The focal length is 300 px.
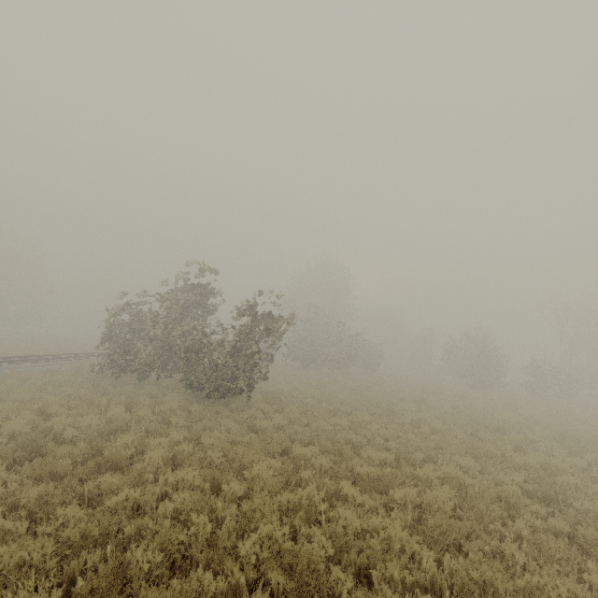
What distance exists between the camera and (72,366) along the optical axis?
1988 centimetres

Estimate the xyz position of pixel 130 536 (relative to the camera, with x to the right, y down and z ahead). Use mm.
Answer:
(-2754, 3883, 4883)

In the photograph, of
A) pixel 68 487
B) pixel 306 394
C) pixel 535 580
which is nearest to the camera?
pixel 535 580

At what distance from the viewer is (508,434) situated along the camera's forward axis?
44.6ft

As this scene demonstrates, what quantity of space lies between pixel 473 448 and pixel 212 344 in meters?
11.5

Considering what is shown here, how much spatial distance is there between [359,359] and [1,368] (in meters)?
31.2

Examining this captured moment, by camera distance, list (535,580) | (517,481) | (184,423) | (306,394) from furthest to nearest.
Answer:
(306,394) > (184,423) > (517,481) > (535,580)

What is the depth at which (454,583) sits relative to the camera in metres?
4.49

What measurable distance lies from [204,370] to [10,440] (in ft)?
25.0

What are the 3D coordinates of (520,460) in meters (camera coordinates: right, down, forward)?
(7.03, 5.11, 9.48)

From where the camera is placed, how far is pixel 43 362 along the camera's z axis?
19391 mm

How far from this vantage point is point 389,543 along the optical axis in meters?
5.23

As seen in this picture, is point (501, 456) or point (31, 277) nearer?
point (501, 456)

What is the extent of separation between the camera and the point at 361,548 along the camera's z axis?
5.05 metres

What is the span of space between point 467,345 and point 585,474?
30.1 m

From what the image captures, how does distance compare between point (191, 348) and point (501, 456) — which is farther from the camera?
point (191, 348)

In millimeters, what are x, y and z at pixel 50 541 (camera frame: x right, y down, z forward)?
(-3416, 3339, 4117)

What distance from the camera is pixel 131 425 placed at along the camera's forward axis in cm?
976

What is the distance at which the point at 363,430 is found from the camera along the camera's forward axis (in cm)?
1095

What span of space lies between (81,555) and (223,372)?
9.33 metres

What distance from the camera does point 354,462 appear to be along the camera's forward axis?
7898 mm

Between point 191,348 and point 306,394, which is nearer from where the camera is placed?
point 191,348
